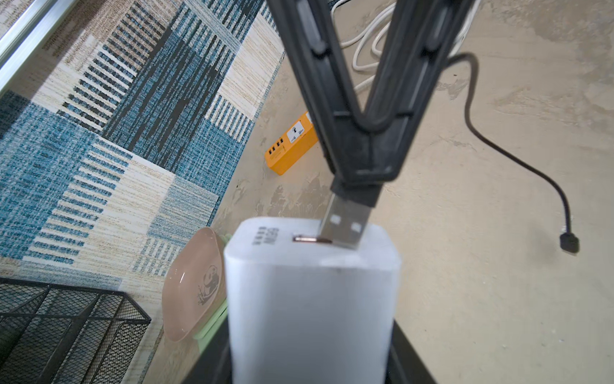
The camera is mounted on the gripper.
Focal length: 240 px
In camera coordinates, the spot at (x=422, y=172) has a depth of 11.8 inches.
Relative to the camera, the spot at (x=395, y=30) sits at a depth of 2.3 inches.
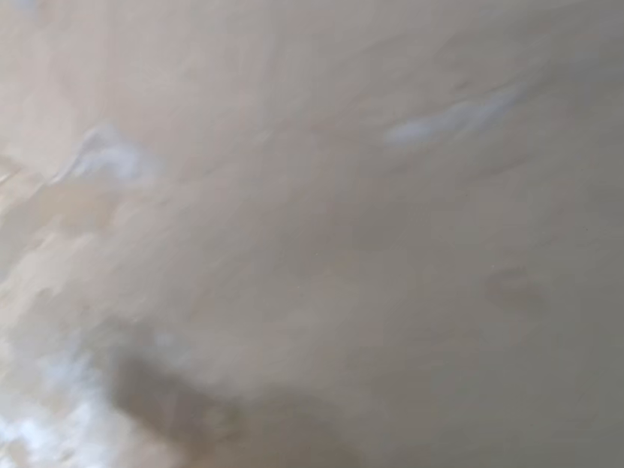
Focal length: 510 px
In camera coordinates, the spot at (x=55, y=432) has a depth of 4.4 inches.
Relative to the camera, the spot at (x=308, y=133) sits at a depth of 4.4 inches.
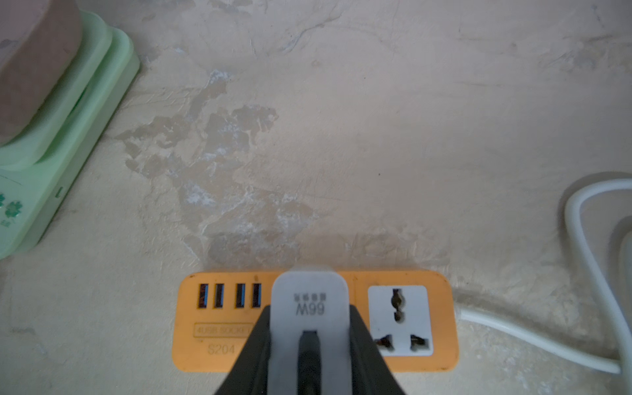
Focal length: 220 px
In camera coordinates, the spot at (x=146, y=364) has a depth of 6.0 inches.
Relative to the camera, the spot at (x=338, y=146) sits at a depth of 7.2 inches.
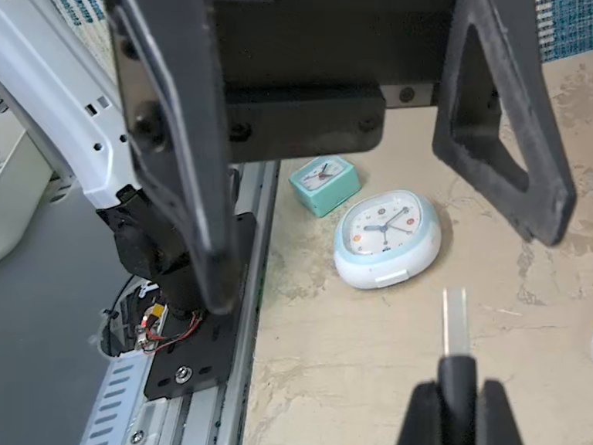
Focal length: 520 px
In camera coordinates, the spot at (x=304, y=377) has a depth of 19.2 inches.
Relative to the camera, the spot at (x=326, y=31) sits at a depth of 6.2 inches.
